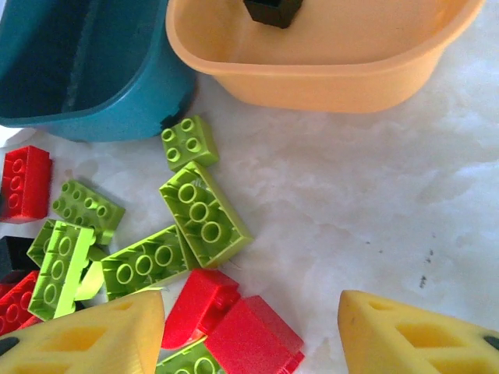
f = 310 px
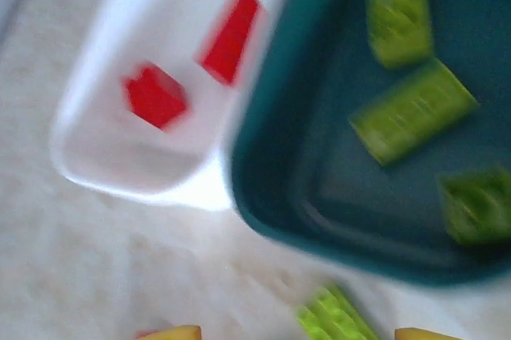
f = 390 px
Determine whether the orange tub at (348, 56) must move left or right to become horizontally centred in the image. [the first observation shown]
Left.
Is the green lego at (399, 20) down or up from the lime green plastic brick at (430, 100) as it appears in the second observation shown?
Up.
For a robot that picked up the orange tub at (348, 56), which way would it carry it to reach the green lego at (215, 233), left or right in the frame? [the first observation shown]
Left.
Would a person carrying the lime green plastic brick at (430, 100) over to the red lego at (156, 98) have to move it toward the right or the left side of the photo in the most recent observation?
Left.
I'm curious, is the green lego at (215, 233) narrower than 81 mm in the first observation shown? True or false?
True.
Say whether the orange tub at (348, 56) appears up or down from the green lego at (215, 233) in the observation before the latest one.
Up.
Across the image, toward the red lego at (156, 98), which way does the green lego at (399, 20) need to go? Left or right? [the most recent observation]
Left.
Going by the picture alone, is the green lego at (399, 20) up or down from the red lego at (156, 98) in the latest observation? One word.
Up.
